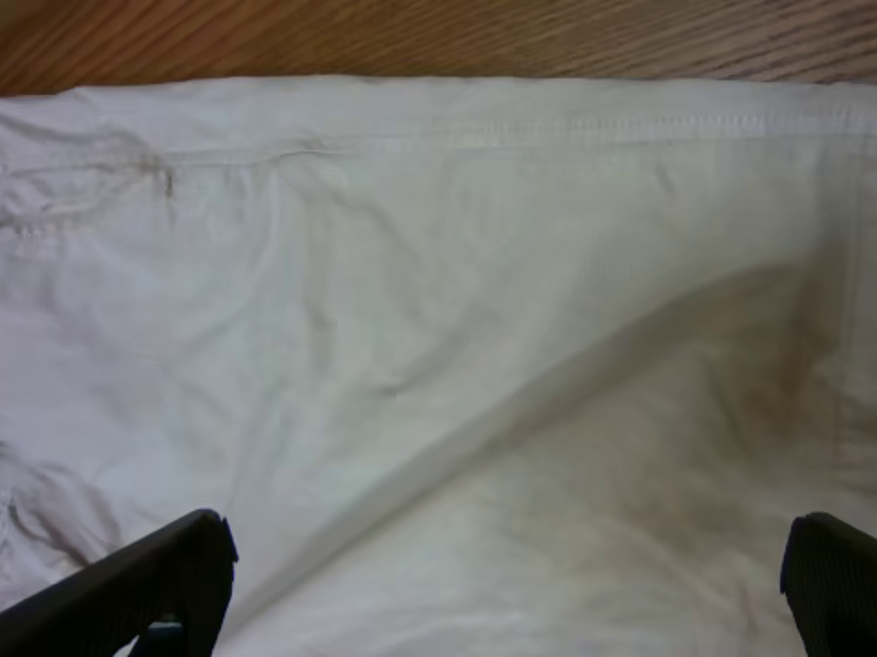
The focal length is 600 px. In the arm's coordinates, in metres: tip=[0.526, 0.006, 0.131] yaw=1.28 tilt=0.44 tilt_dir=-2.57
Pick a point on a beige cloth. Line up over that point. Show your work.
Beige cloth: pixel (483, 327)
Spot straight below the gripper: (632, 369)
Error right in the picture ~ -0.060 m
Error up in the picture ~ 0.012 m
Picture right, in the arm's axes = (cos(yaw), sin(yaw)) = (cos(1.28), sin(1.28)) = (0.287, 0.958)
Picture up, in the arm's axes = (-sin(yaw), cos(yaw)) = (-0.958, 0.287)
Move = error right * picture right + error up * picture up = -0.060 * (0.287, 0.958) + 0.012 * (-0.958, 0.287) = (-0.029, -0.054) m
New position = tip + move = (0.526, 0.006) + (-0.029, -0.054) = (0.497, -0.048) m
Length of the move = sqrt((-0.029)**2 + (-0.054)**2) = 0.061 m
Already lined up (within 0.02 m)? 0.061 >= 0.02, so no
